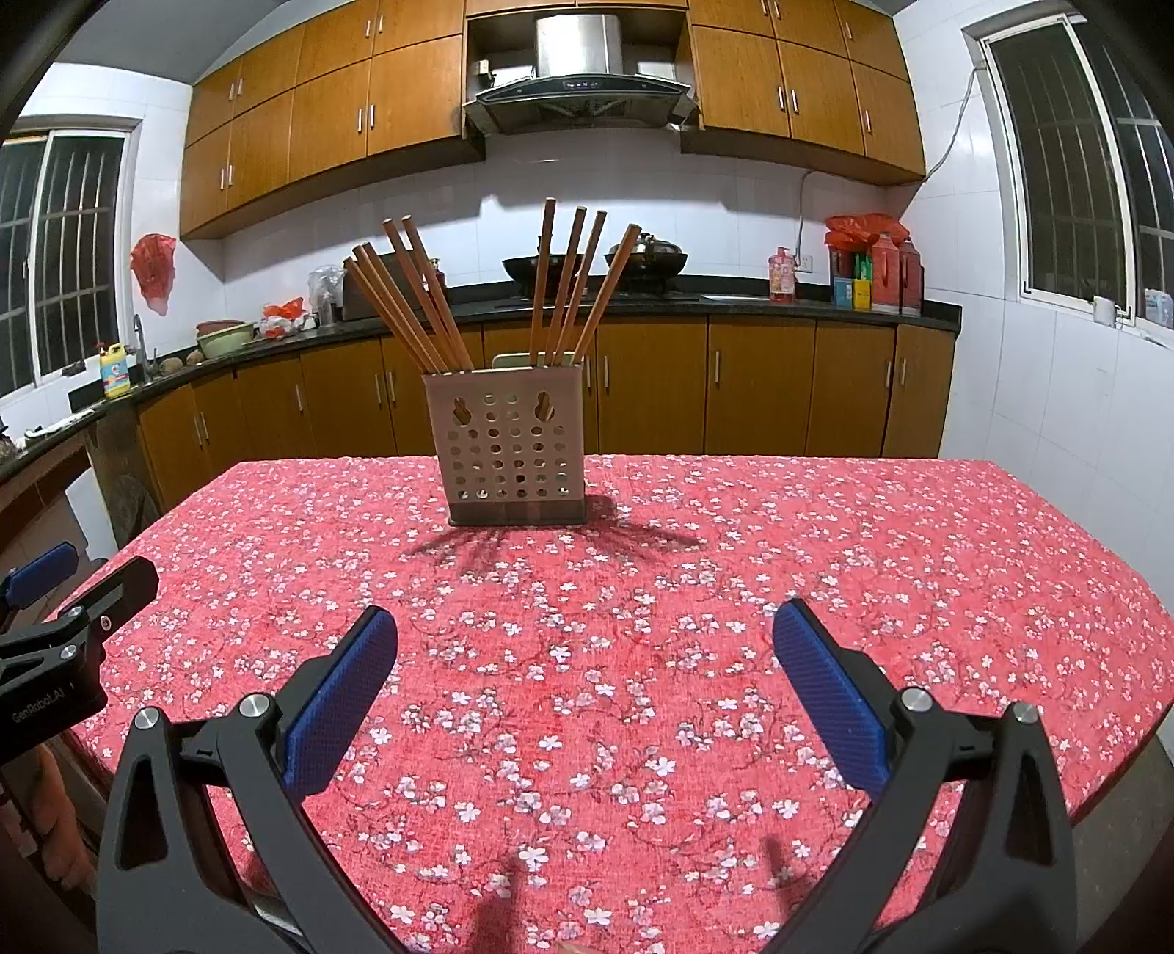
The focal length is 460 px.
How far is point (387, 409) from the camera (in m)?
1.55
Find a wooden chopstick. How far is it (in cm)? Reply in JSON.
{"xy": [605, 299], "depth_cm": 32.0}
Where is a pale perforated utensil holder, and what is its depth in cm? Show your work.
Location: (507, 428)
Edges: (436, 448), (582, 444)
Size in pixels = √((582 - 436)² + (448 - 444)²) = 146 px
Physical size ≈ 12.8 cm
Distance from the camera = focal length · physical size / size in pixels = 460 · 12.8 / 146 = 40.3 cm
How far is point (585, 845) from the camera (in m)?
0.15
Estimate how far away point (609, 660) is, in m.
0.26
